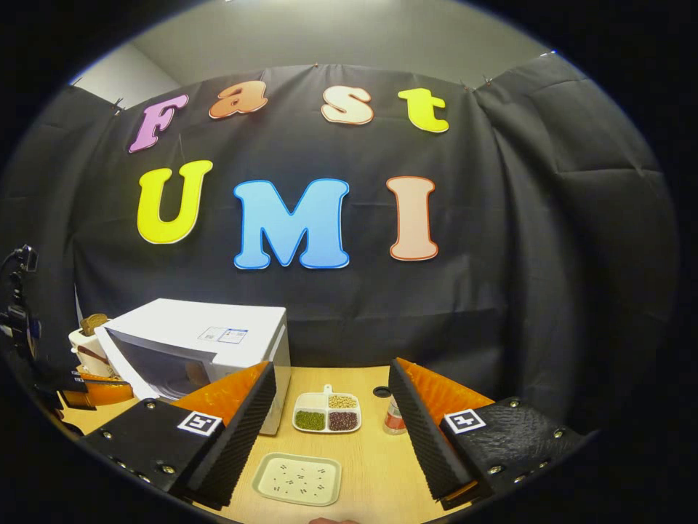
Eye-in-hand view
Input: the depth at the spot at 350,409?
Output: It's about 44.2 centimetres away.
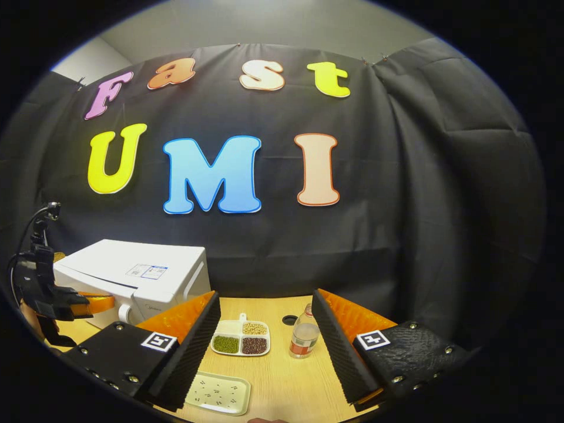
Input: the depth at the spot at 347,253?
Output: It's about 62.6 centimetres away.
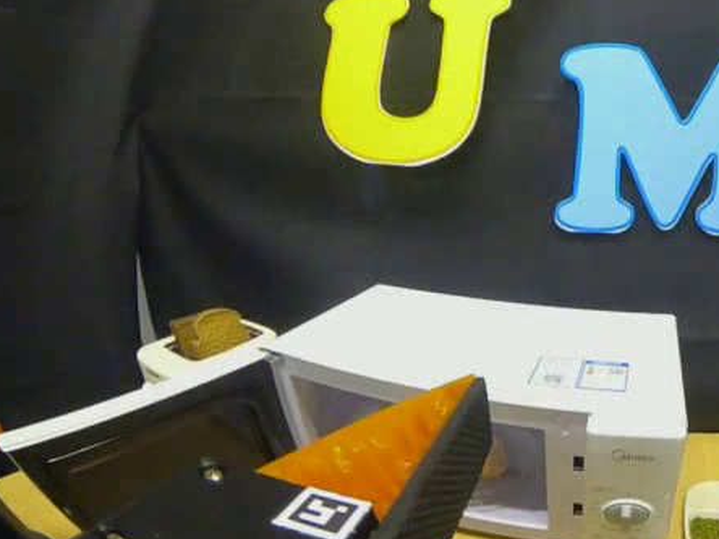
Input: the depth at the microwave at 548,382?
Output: It's about 43.0 centimetres away.
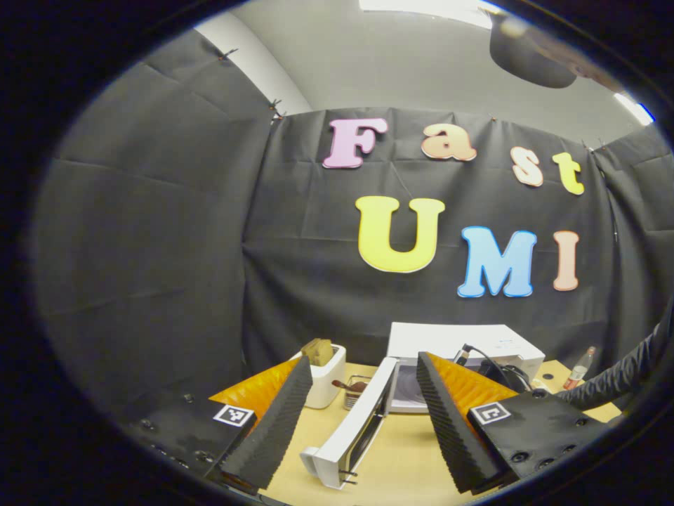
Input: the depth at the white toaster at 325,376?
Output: It's about 50.9 centimetres away.
